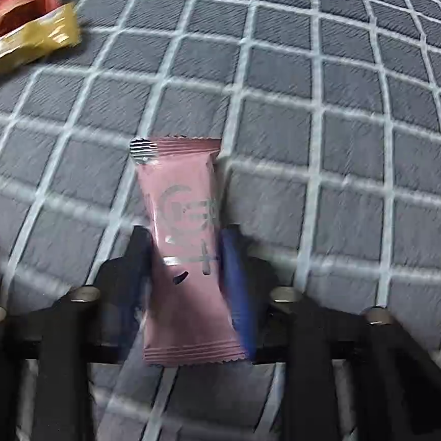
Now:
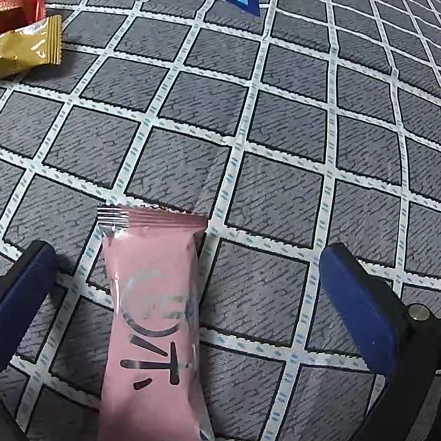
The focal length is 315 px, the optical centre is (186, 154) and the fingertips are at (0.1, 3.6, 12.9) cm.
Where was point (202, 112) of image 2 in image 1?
[205, 68]
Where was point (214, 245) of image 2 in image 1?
[226, 169]
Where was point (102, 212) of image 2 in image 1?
[134, 146]
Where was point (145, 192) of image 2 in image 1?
[166, 135]
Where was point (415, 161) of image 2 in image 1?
[397, 94]
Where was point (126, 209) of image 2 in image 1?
[154, 141]
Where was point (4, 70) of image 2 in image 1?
[28, 57]
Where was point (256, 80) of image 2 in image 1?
[248, 37]
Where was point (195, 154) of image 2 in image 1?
[203, 101]
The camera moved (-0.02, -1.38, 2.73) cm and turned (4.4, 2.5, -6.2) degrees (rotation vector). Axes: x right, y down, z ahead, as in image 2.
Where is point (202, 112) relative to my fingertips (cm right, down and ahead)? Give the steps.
Match in image 1: (205, 68)
Lens distortion: too large to triangulate
Depth by eye ≈ 14.5 cm
Right of the camera = (x - centre x) · depth / focal length = (202 - 186) · 14.5 / 315 = 0.7 cm
Down from the camera = (y - centre y) · depth / focal length = (112 - 154) · 14.5 / 315 = -1.9 cm
From the fingertips = (right, down, depth) - fingertips = (0.7, -1.9, 14.5) - (0.1, 3.6, 12.9) = (0.6, -5.5, 1.6) cm
Is that point where the fingertips would close? no
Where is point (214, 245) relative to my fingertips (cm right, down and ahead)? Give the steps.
Match in image 1: (226, 169)
Lens distortion: small
Without the rotation = (226, 169) rotated by (-4.4, -2.5, 6.2) degrees = (209, 197)
Parallax in y = 197 - 245 = -48 px
Pixels from centre = 197 - 154 = 43 px
Depth = (focal length · move down - pixels from centre · move ahead) / parallax = (315 · (-1.38) - 43 · 2.73) / (-48) = (-434.7 - 117.39) / (-48) = -552.09 / (-48) = 11.5 cm
Right of the camera = (x - centre x) · depth / focal length = (214 - 186) · 11.5 / 315 = 1.0 cm
Down from the camera = (y - centre y) · depth / focal length = (245 - 154) · 11.5 / 315 = 3.3 cm
From the fingertips = (right, down, depth) - fingertips = (1.0, 3.3, 11.5) - (0.1, 3.6, 12.9) = (0.9, -0.3, -1.4) cm
Is that point where the fingertips would close? yes
